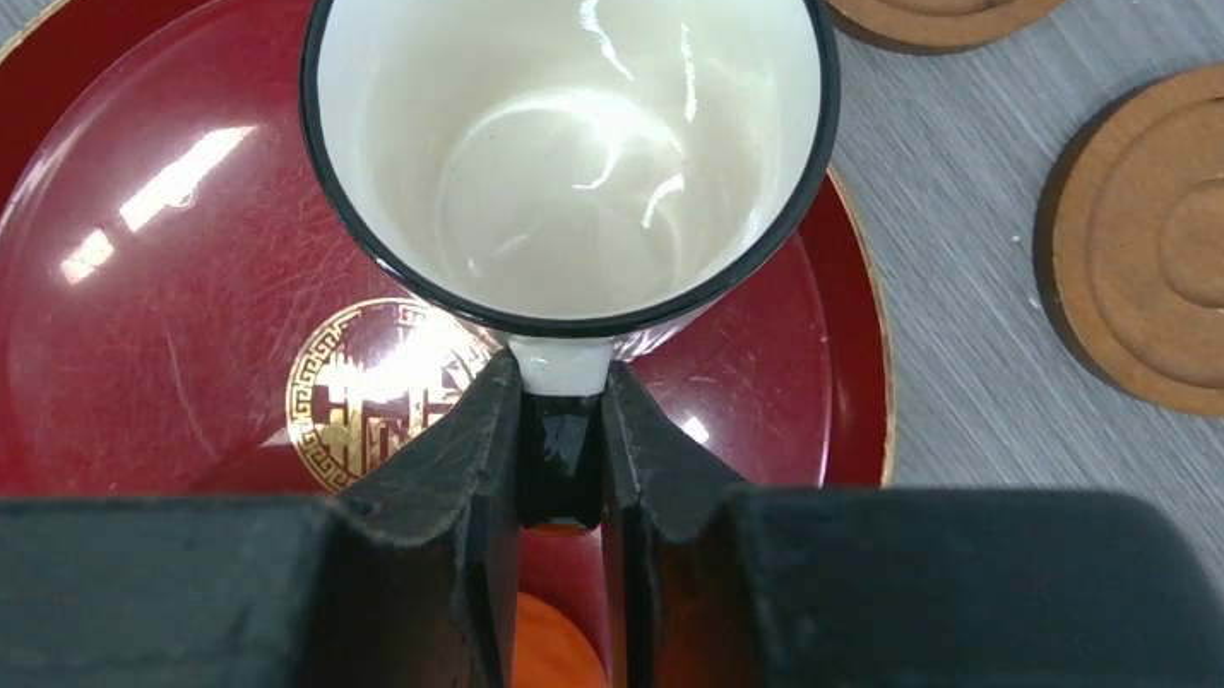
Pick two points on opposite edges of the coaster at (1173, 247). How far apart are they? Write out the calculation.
Actual span ≈ 10.2 cm
Edge pixels: (1173, 77), (1173, 408)
Span in pixels = 408 − 77 = 331 px
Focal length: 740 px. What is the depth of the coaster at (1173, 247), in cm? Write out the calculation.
Distance from the camera = focal length × actual span ÷ span in pixels = 740 × 10.2 ÷ 331 = 22.8 cm
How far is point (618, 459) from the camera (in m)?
0.094
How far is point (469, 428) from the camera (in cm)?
10.4
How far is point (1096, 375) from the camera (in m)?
0.236
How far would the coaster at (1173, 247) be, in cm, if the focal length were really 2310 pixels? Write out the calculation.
Distance from the camera = focal length × actual span ÷ span in pixels = 2310 × 10.2 ÷ 331 = 71.2 cm
